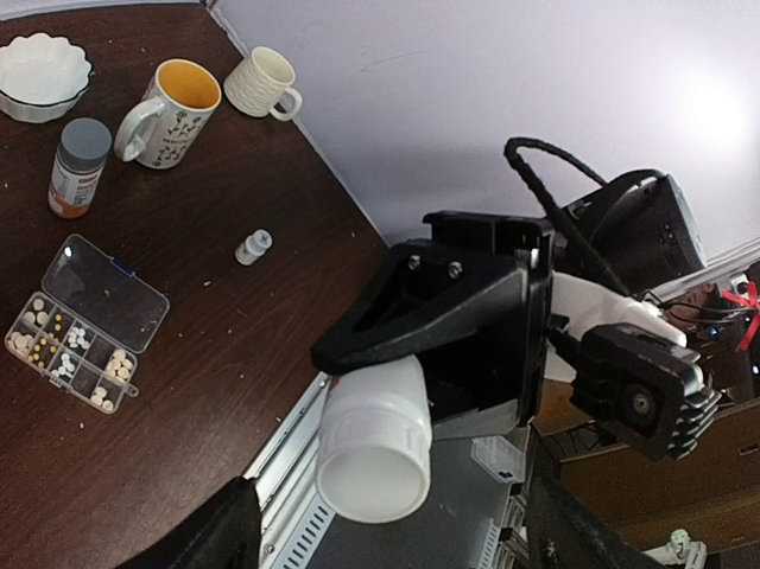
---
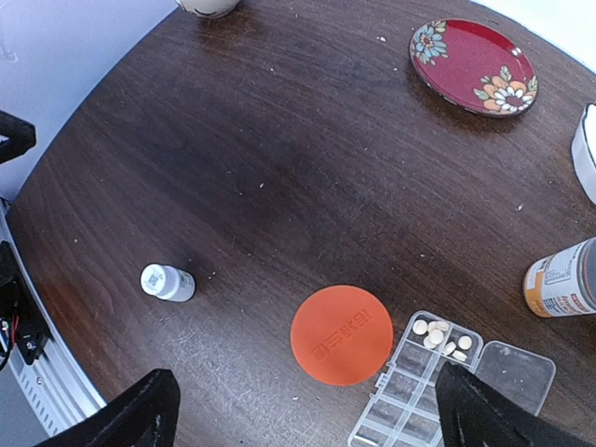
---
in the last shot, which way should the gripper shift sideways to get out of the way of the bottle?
left

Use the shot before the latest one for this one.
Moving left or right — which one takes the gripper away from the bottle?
right

